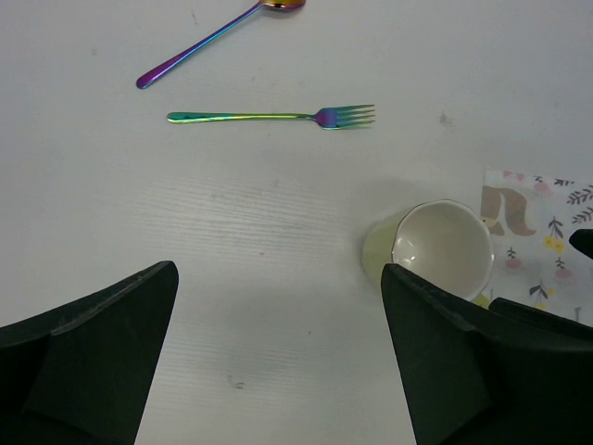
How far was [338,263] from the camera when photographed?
37.3cm

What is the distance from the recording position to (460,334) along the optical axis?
0.263 ft

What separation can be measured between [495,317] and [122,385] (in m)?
0.102

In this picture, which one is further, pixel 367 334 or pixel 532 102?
pixel 532 102

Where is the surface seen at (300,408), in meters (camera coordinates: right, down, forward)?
(0.008, 0.177, 0.355)

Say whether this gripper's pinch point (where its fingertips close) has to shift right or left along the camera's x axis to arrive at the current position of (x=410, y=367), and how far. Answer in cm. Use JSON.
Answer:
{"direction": "right", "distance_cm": 4.3}

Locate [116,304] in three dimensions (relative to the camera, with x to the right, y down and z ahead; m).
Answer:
(-0.049, 0.021, 0.099)

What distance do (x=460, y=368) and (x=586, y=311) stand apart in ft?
1.409

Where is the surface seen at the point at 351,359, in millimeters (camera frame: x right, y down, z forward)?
(60, 132, 365)

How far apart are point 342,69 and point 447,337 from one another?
0.366 metres

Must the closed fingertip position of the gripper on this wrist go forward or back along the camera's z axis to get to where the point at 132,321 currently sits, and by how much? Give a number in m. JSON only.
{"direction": "back", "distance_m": 0.041}

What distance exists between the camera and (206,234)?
361 millimetres

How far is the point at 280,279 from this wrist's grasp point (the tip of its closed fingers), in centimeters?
21.8

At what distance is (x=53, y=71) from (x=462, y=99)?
0.435 metres

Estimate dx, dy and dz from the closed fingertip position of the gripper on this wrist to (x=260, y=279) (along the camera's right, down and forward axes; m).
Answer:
(-0.026, 0.034, 0.213)

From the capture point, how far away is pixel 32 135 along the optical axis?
13.81 inches

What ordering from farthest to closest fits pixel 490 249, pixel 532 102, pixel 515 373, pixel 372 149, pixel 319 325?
pixel 532 102 → pixel 372 149 → pixel 319 325 → pixel 490 249 → pixel 515 373

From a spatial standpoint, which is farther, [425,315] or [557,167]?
[557,167]

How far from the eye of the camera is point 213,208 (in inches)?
14.33

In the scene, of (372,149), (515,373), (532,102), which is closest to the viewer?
(515,373)

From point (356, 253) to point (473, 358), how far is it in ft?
0.991

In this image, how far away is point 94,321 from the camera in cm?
8.8

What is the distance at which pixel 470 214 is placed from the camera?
0.915 feet

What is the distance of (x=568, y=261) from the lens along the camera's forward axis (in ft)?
1.308

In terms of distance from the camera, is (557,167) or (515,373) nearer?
(515,373)

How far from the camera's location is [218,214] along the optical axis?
0.364 metres

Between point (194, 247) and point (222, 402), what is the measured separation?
0.501 feet
